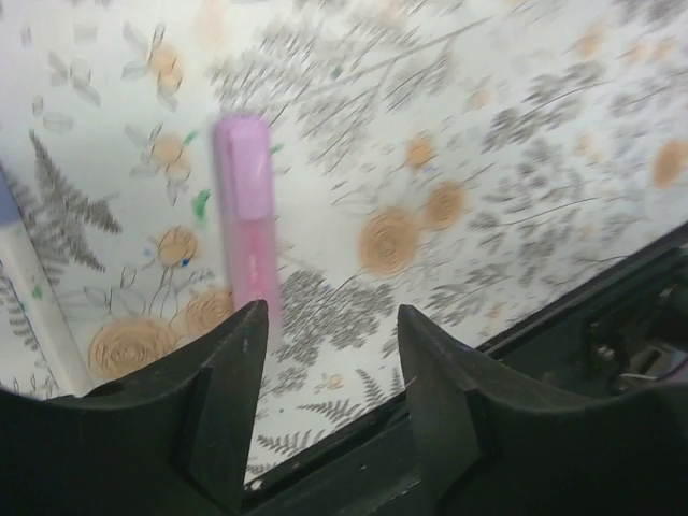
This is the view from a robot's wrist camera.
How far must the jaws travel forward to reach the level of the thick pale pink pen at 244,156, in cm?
8.3cm.
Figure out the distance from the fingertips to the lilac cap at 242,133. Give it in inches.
3.9in.
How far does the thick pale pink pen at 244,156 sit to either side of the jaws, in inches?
Left by 1.6in.
